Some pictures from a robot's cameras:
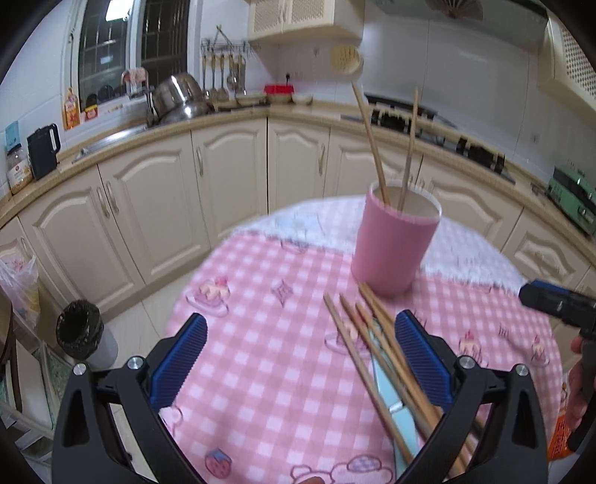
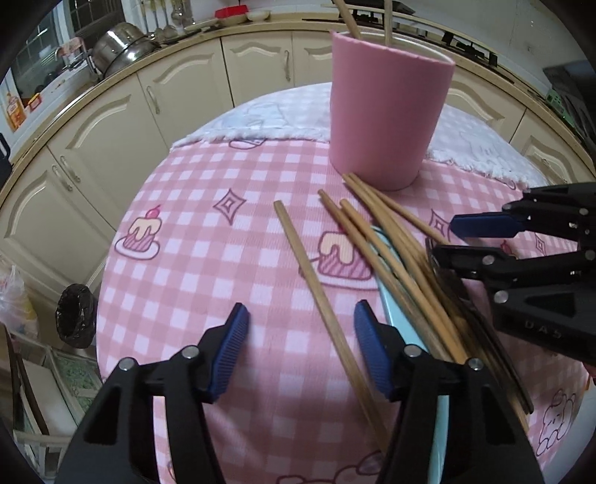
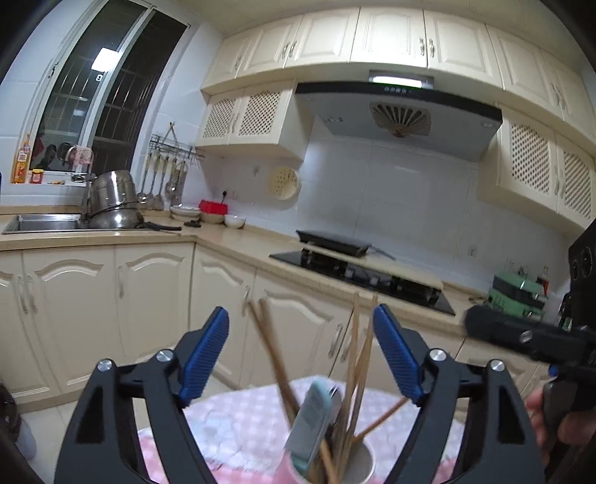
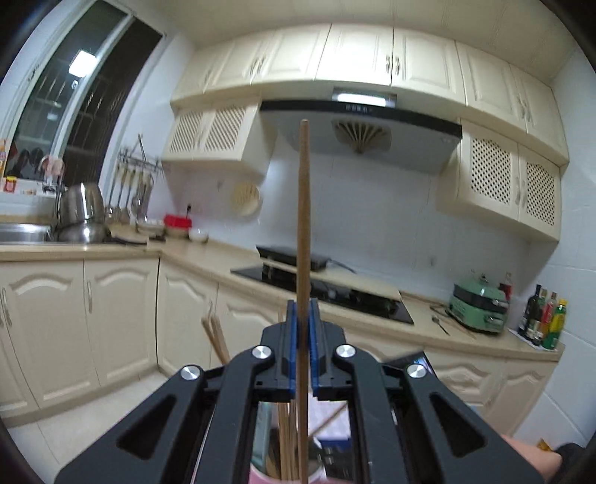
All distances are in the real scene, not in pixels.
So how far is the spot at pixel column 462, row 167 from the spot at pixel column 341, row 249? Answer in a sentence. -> The straight-line distance between the spot at pixel column 462, row 167 and the spot at pixel column 341, row 249 is 80.8cm.
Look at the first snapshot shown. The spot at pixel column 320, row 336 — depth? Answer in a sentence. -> The camera sees the spot at pixel column 320, row 336 at a depth of 21.3cm.
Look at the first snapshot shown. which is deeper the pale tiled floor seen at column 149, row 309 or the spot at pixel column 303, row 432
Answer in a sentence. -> Checking the pale tiled floor seen at column 149, row 309 against the spot at pixel column 303, row 432, the farther from the camera turns out to be the pale tiled floor seen at column 149, row 309.
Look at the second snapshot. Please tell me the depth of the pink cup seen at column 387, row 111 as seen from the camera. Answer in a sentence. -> Seen from the camera, the pink cup seen at column 387, row 111 lies at a depth of 11.0cm.
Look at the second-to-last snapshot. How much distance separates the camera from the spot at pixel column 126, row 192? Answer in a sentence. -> The distance between the lens and the spot at pixel column 126, row 192 is 86.3cm.
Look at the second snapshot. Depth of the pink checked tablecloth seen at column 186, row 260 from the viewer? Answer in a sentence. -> The range from the camera to the pink checked tablecloth seen at column 186, row 260 is 14.2cm.
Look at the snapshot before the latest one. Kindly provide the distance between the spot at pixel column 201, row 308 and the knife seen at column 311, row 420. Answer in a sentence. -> The direct distance between the spot at pixel column 201, row 308 and the knife seen at column 311, row 420 works out to 110.6cm.
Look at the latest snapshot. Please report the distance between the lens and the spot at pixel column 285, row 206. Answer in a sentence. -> In camera coordinates, the spot at pixel column 285, row 206 has a depth of 141.7cm.
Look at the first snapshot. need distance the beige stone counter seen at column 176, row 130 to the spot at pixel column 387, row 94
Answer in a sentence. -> The 3D distance between the beige stone counter seen at column 176, row 130 and the spot at pixel column 387, row 94 comes to 117.0cm.
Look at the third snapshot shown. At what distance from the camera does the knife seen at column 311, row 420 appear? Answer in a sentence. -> From where the picture was taken, the knife seen at column 311, row 420 is about 11.9cm away.
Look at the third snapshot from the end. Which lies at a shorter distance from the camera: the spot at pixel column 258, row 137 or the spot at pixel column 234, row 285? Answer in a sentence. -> Looking at the spot at pixel column 258, row 137 and the spot at pixel column 234, row 285, the camera sits closer to the spot at pixel column 234, row 285.
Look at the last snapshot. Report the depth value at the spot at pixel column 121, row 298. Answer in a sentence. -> The spot at pixel column 121, row 298 is at a depth of 80.5cm.
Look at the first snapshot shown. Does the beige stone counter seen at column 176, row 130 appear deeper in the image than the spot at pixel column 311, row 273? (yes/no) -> Yes
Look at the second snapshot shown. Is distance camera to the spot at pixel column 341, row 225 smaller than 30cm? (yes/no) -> Yes
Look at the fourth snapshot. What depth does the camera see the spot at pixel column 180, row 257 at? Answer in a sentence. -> The distance between the lens and the spot at pixel column 180, row 257 is 97.4cm.
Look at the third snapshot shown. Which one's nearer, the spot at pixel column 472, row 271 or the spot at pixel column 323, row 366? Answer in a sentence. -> Of the spot at pixel column 472, row 271 and the spot at pixel column 323, row 366, the shallower in depth is the spot at pixel column 323, row 366.
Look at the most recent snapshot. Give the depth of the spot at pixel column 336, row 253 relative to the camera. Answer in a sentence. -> The spot at pixel column 336, row 253 is at a depth of 132.5cm.
